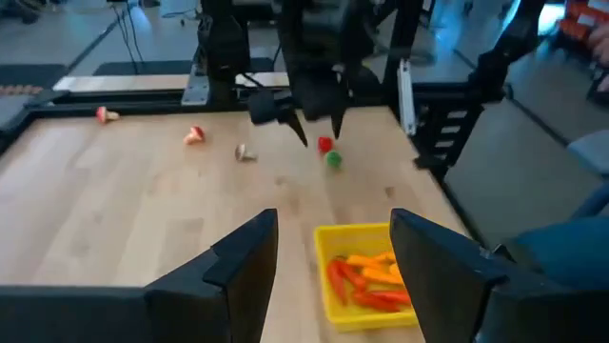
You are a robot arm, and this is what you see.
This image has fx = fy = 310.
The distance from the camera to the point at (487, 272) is 63 mm.
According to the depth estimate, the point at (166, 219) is 435 mm from the camera.
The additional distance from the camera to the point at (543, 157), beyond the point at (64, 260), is 1516 mm.
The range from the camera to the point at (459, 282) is 68 mm.
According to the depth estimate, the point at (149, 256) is 391 mm from the camera.
